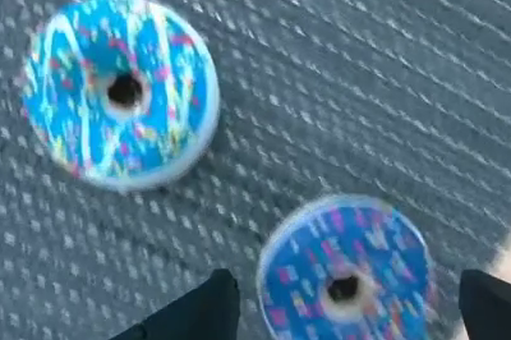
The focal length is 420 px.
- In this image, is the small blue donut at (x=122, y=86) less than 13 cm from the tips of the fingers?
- Yes
